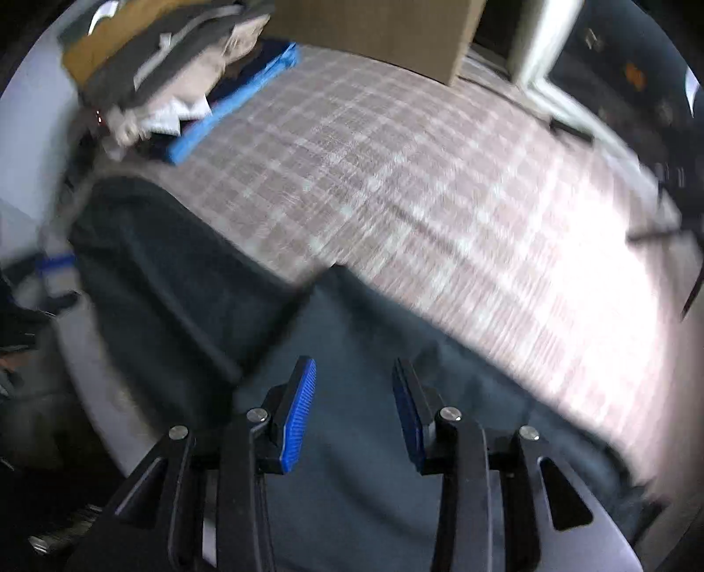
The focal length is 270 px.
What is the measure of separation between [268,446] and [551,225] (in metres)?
0.421

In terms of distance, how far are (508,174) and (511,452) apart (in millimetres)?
396

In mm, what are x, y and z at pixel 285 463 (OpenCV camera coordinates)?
(-19, 49, 64)

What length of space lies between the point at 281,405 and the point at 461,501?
64 millimetres

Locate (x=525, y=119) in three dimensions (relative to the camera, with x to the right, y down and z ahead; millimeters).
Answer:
(330, -331, 361)

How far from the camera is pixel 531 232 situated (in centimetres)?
30.8

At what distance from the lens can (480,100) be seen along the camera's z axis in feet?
1.221

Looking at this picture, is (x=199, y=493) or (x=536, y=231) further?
(x=536, y=231)

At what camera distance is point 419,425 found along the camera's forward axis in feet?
0.252

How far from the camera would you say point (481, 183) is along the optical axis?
32.8 centimetres

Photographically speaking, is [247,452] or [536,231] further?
[536,231]

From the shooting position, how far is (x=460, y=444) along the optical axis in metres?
0.065

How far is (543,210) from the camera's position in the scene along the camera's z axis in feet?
1.031

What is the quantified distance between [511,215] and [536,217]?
0.150ft

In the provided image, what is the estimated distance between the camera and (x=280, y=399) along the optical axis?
0.089m

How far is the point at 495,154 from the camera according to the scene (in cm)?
34.0
